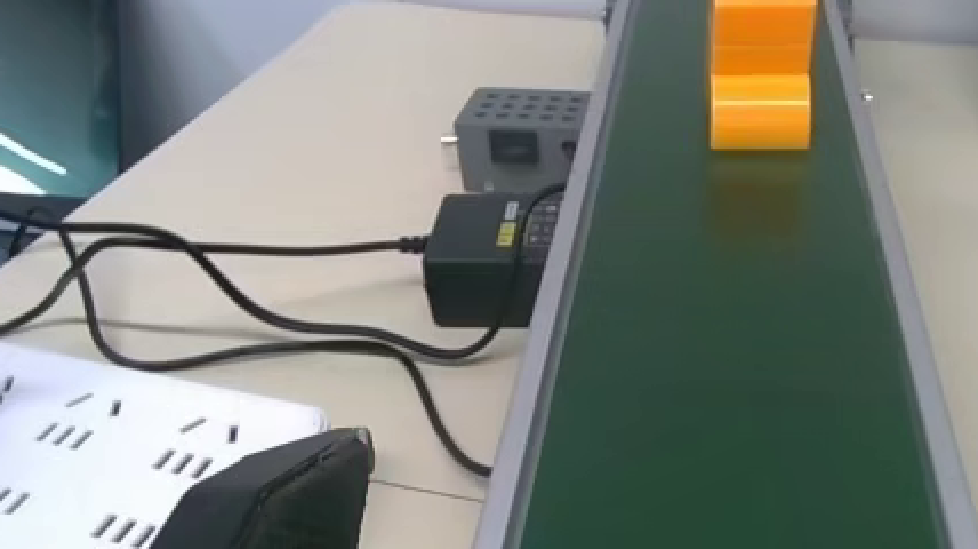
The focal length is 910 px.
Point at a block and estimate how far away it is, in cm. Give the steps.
Position in the image: (764, 28)
Opposite edges: (711, 29), (814, 29)
Size in pixels = 814 - 711 = 103 px
Real size ≈ 3.1 cm
Distance = focal length × real size / size in pixels = 910 × 3.1 / 103 = 27.4 cm
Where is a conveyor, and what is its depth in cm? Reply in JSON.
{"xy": [755, 511], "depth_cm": 18.3}
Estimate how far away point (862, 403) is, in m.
0.204
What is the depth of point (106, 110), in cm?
70.9
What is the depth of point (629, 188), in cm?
28.1
